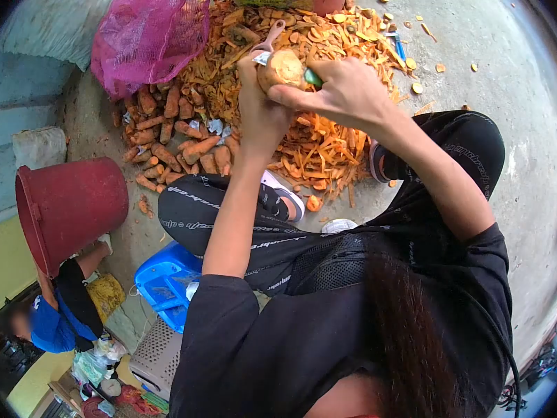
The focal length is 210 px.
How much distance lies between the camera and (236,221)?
28.5cm

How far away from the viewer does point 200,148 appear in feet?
2.199

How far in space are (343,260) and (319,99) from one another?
0.727 feet

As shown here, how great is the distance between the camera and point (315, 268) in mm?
325

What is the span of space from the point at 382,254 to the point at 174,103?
2.423ft

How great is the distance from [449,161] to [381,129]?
0.304ft

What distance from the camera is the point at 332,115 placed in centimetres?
19.3

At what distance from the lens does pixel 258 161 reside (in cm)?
26.1

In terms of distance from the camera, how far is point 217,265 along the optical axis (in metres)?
0.295

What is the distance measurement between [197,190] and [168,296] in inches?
16.87

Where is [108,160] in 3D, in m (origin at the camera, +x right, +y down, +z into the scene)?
(-0.852, -0.247, 0.806)

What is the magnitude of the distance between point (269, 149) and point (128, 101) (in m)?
0.742

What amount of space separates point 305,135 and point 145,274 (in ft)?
1.984

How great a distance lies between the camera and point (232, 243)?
29.0cm

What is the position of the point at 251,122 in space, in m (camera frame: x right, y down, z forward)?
(-0.031, -0.099, 0.230)

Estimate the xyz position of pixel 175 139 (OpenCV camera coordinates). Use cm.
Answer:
(-40.0, -27.0, 73.4)

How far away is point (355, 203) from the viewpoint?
0.690m

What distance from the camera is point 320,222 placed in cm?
72.3
